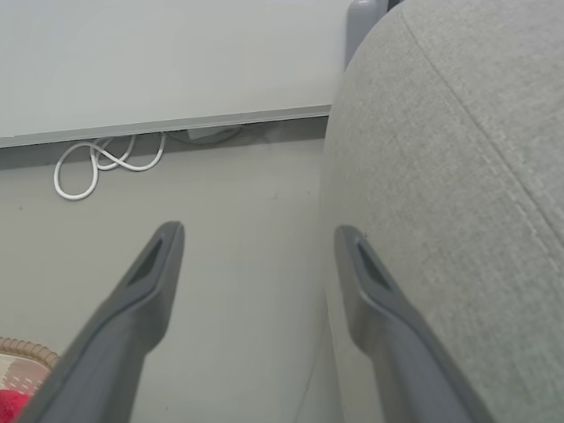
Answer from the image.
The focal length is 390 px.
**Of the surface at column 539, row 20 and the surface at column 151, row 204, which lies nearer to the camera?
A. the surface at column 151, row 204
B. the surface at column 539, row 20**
B

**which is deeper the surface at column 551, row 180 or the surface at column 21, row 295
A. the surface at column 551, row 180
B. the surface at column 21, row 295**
B

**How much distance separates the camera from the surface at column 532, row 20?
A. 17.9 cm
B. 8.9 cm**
A

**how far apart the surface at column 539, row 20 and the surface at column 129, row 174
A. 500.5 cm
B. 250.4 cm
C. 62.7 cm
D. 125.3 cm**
C

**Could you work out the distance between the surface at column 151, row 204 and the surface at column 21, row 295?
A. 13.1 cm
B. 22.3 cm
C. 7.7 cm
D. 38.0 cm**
B

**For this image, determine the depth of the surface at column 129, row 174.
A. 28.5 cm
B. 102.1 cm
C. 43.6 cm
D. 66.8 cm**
D

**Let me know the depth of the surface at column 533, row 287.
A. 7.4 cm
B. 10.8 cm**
B

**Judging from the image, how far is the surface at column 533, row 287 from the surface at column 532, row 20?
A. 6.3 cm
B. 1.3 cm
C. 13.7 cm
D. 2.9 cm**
C

